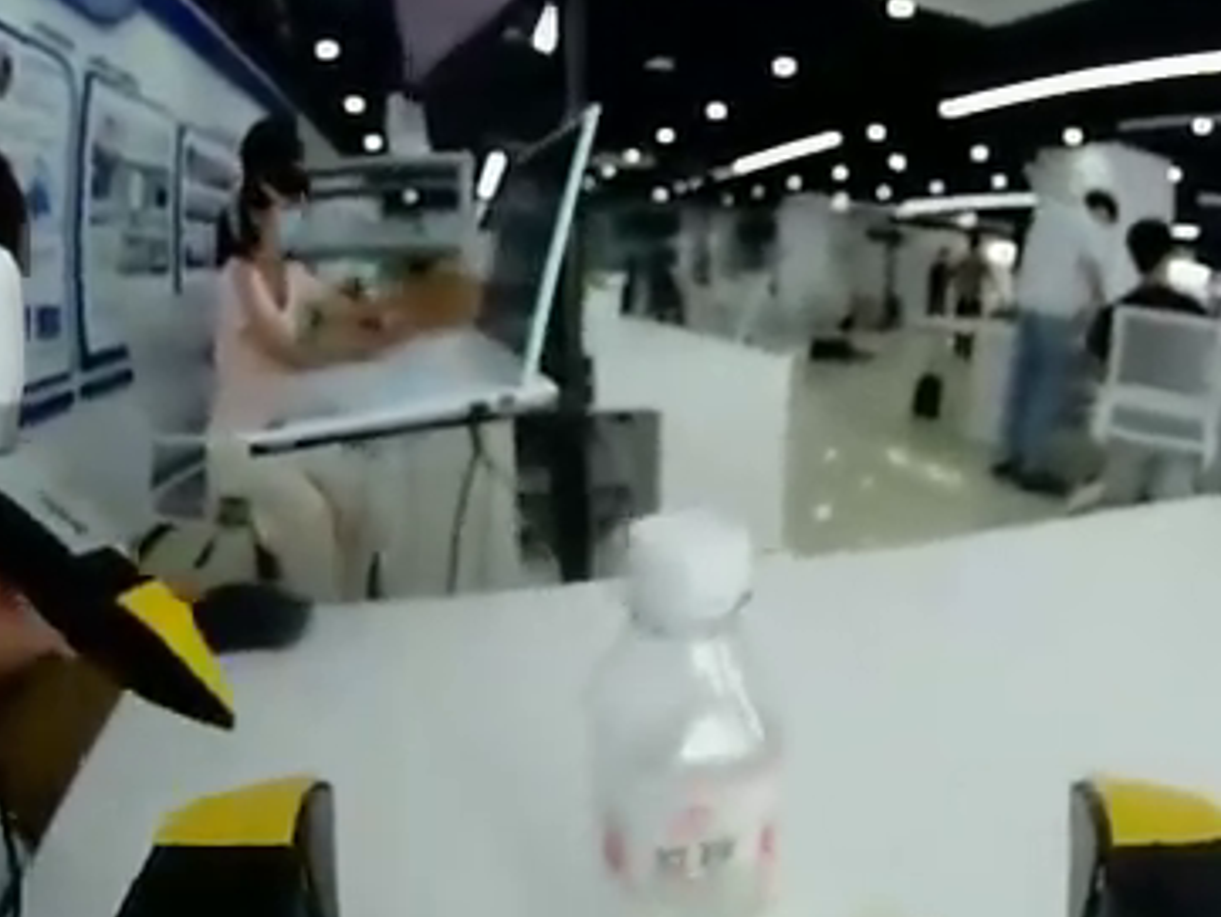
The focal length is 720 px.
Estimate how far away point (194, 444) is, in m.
1.54
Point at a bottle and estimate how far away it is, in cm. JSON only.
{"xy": [684, 732], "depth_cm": 16.8}
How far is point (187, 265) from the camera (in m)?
2.76
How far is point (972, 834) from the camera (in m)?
0.29
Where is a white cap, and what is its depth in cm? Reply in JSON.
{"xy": [691, 560], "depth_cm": 17.3}
